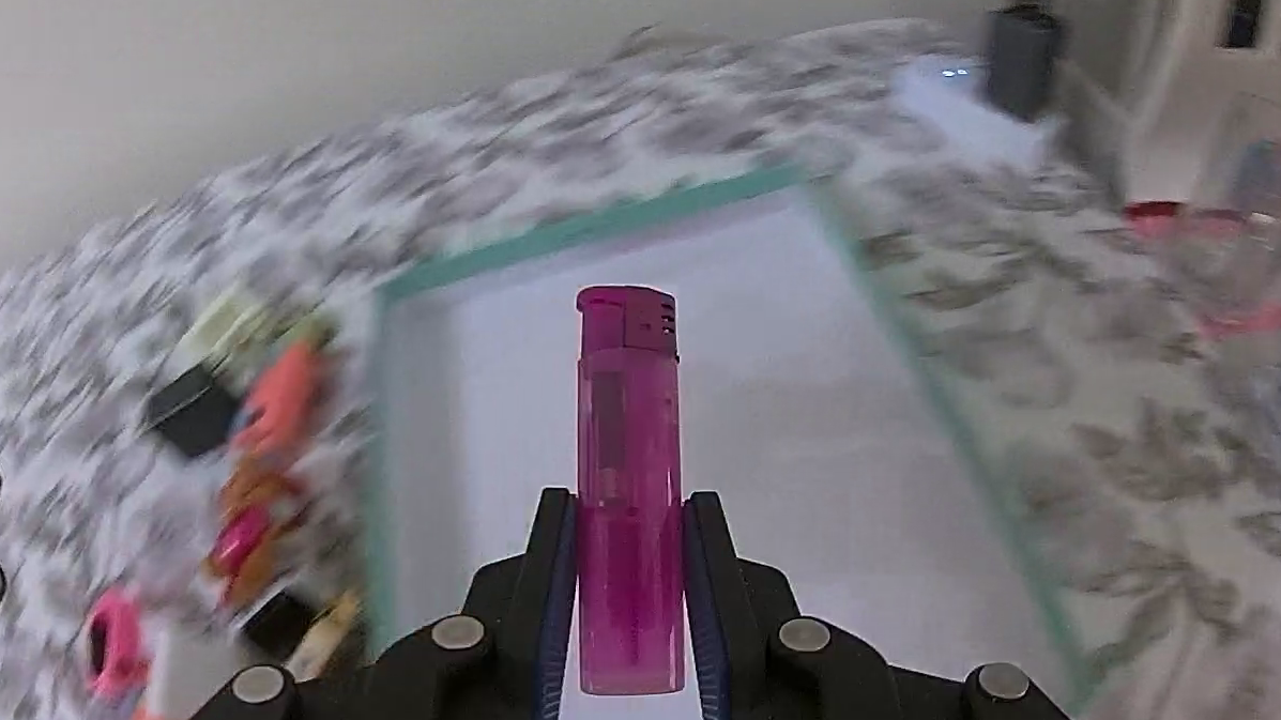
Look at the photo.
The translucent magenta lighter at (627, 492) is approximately 2.0 centimetres in width.
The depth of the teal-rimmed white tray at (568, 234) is 34.4 centimetres.
